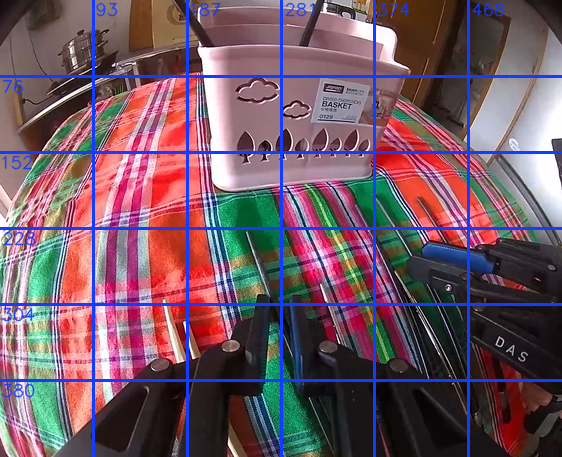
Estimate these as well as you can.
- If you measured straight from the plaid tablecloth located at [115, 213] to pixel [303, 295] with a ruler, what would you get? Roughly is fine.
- approximately 16 centimetres
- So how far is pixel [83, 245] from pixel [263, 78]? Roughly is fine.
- approximately 17 centimetres
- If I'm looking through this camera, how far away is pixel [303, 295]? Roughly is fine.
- approximately 13 centimetres
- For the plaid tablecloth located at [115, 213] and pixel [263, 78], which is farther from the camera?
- the plaid tablecloth located at [115, 213]
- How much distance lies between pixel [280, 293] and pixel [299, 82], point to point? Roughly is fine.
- approximately 13 centimetres
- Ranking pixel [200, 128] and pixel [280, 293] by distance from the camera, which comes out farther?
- pixel [200, 128]
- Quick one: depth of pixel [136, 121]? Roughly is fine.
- approximately 25 centimetres
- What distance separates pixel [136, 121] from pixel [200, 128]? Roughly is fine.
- approximately 12 centimetres
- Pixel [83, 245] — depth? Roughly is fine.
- approximately 13 centimetres
